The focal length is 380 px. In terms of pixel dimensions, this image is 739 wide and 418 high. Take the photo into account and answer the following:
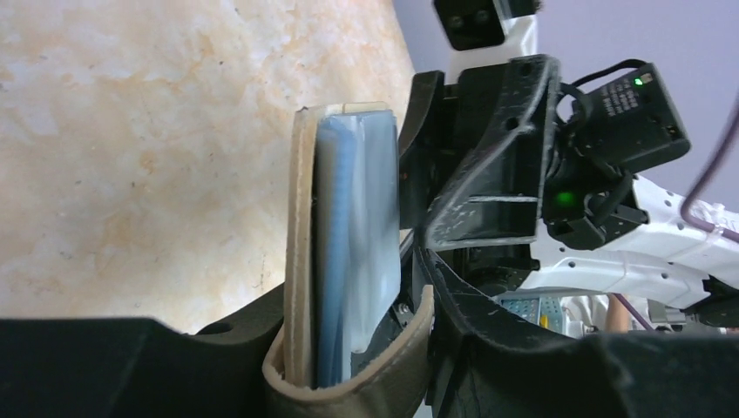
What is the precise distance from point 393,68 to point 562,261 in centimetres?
37.3

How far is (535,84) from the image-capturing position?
19.5 cm

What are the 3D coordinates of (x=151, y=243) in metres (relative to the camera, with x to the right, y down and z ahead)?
(-0.140, 0.021, 0.233)

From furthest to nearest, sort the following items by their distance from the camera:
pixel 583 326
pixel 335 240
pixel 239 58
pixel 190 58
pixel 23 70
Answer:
1. pixel 583 326
2. pixel 239 58
3. pixel 190 58
4. pixel 23 70
5. pixel 335 240

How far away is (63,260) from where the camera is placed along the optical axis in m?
0.194

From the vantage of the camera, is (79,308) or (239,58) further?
(239,58)

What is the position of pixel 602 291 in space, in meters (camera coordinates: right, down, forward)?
(0.264, 0.096, 0.434)

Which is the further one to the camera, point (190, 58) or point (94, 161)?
point (190, 58)

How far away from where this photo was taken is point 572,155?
0.271m

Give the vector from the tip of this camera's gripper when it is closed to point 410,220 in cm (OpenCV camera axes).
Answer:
(2.1, -1.2, 7.2)

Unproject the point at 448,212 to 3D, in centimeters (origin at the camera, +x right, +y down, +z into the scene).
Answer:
(3.4, 0.1, 17.8)

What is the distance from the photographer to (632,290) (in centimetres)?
42.5

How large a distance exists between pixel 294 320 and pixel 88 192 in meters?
0.203

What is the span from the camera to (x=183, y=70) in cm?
27.2

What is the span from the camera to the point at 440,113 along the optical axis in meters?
0.236

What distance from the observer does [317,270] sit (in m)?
0.073

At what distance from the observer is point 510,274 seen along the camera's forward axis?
42.4cm

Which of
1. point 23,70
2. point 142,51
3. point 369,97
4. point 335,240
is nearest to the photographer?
point 335,240

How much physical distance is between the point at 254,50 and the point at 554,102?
0.851 feet

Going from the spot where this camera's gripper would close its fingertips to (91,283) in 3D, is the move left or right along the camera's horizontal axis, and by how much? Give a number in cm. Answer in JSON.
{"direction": "left", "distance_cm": 15.5}

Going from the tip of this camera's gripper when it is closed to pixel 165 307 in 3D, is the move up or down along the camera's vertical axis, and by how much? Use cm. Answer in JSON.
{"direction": "down", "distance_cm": 4.2}

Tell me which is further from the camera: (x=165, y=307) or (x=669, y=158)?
(x=669, y=158)

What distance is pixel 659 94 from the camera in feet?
0.755

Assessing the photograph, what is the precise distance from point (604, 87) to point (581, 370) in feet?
0.914

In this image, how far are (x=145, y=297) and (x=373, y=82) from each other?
1.308ft

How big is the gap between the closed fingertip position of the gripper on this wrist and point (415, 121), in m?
0.109

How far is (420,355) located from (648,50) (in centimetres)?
67.3
